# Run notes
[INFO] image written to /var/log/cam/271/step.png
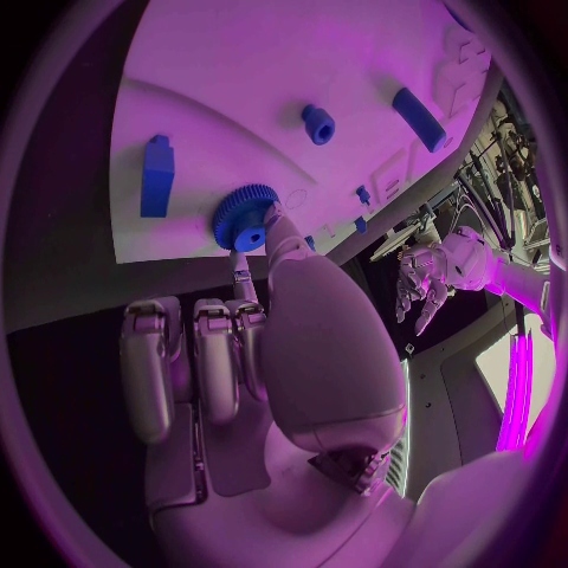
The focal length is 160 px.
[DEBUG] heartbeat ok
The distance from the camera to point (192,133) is two inches.
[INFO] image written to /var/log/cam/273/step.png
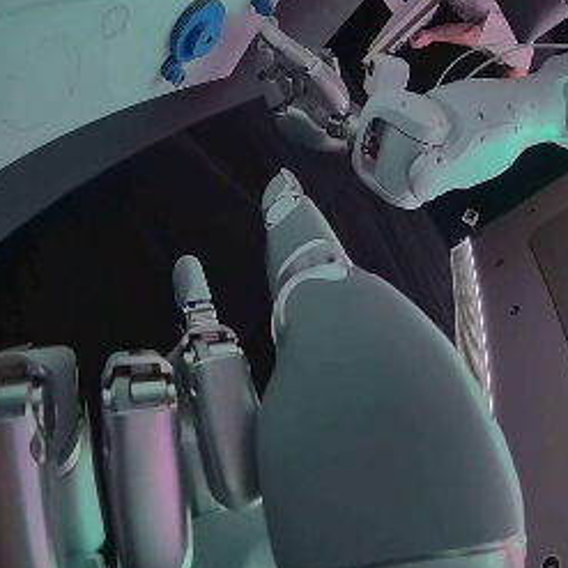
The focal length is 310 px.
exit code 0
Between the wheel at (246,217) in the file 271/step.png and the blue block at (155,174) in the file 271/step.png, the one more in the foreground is the blue block.
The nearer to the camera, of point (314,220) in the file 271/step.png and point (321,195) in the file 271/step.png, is point (321,195) in the file 271/step.png.
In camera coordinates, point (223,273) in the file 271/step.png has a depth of nine inches.
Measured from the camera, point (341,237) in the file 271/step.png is thirteen inches away.
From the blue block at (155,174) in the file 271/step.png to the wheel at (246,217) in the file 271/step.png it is three inches.
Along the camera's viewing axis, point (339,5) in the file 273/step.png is twenty-one inches out.
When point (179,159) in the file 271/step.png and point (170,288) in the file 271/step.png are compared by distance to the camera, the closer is point (179,159) in the file 271/step.png.
